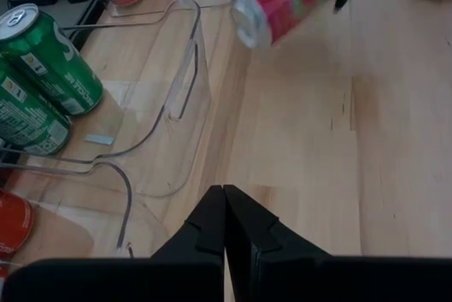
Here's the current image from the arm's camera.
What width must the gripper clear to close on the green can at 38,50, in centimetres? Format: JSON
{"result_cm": 5.7}
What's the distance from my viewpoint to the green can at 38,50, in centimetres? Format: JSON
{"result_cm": 27.5}
